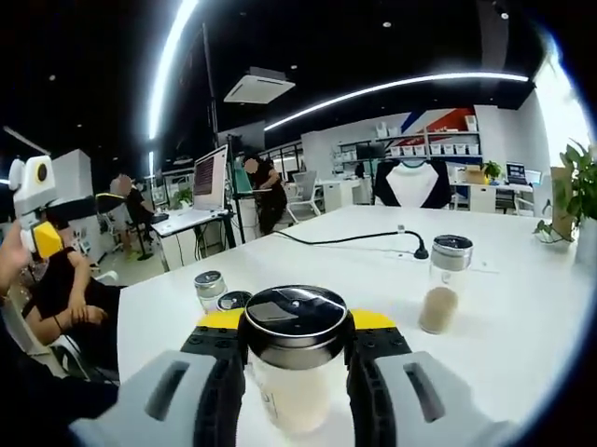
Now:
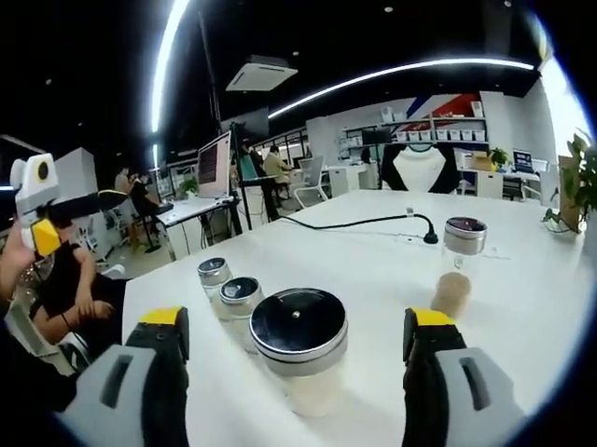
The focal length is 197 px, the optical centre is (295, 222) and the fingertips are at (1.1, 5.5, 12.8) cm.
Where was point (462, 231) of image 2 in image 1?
[448, 249]
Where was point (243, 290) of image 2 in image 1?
[238, 303]
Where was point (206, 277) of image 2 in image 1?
[202, 290]
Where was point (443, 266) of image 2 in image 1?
[431, 282]
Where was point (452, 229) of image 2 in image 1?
[439, 247]
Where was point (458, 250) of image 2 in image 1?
[444, 266]
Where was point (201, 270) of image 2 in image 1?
[198, 282]
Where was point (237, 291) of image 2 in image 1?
[232, 304]
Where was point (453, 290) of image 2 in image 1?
[440, 304]
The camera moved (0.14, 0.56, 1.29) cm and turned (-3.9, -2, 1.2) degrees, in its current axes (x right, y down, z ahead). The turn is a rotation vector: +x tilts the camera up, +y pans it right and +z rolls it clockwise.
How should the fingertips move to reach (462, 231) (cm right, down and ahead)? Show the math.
Same point in image 1: (448, 249)
Lens distortion: too large to triangulate
Depth ≈ 14.6 cm
Right of the camera ≈ 16.9 cm
Down from the camera ≈ 0.9 cm
From the fingertips = (right, down, depth) − fingertips = (16.9, 0.9, 14.6) − (1.1, 5.5, 12.8) = (15.8, -4.6, 1.8) cm
If I closed now, would that point be between the fingertips? no
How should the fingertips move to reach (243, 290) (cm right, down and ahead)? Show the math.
Same point in image 1: (238, 303)
Lens distortion: small
With the camera's turn undone = (238, 303) rotated by (3.9, 2, -1.2) degrees = (248, 288)
Shift in x = 248 − 243 = 5 px, too small to triangulate
Depth ≈ 18.3 cm
Right of the camera ≈ -5.2 cm
Down from the camera ≈ 6.8 cm
From the fingertips = (right, down, depth) − fingertips = (-5.2, 6.8, 18.3) − (1.1, 5.5, 12.8) = (-6.3, 1.3, 5.5) cm
If I closed now, would that point be between the fingertips? no
